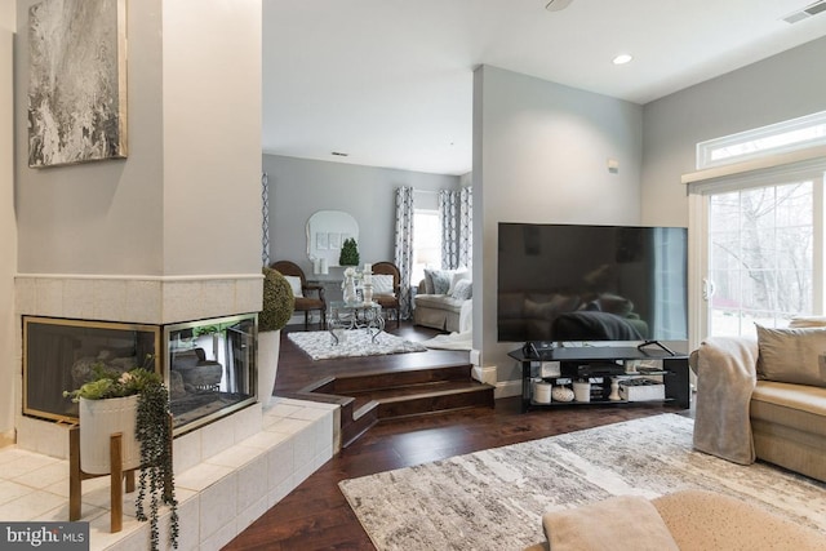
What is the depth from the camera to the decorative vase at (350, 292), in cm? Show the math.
Edges: (349, 275), (350, 304)
Physical span parallel to the image plane: about 32.7 cm
Span in pixels = sqrt((350 - 349)^2 + (304 - 275)^2) = 29 px
Focal length: about 400 px
Depth = focal length * physical span / span in pixels = 400 * 32.7 / 29 = 451.0 cm
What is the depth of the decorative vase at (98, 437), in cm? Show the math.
Edges: (108, 398), (108, 474)
Physical span parallel to the image plane: about 25.5 cm
Span in pixels = 474 - 398 = 76 px
Depth = focal length * physical span / span in pixels = 400 * 25.5 / 76 = 134.2 cm
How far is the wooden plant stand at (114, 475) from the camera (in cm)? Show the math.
Edges: (116, 433), (116, 533)
Physical span parallel to the image plane: about 33.8 cm
Span in pixels = 533 - 433 = 100 px
Depth = focal length * physical span / span in pixels = 400 * 33.8 / 100 = 135.2 cm
